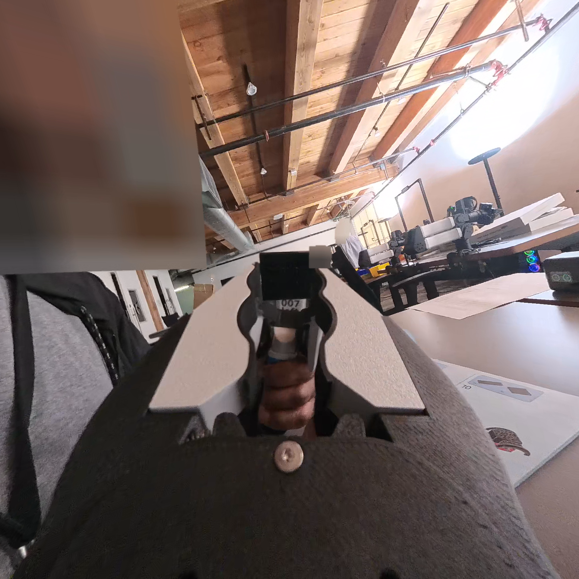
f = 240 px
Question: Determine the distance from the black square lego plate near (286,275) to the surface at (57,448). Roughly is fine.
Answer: 227 millimetres

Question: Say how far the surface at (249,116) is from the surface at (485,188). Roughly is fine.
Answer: 3878 millimetres

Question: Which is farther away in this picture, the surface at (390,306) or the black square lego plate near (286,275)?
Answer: The surface at (390,306)

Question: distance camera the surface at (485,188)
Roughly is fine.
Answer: 3953 millimetres

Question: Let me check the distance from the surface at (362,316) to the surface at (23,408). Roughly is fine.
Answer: 248 millimetres

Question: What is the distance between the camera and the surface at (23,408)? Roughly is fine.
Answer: 176 millimetres

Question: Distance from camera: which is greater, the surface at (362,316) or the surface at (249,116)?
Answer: The surface at (249,116)

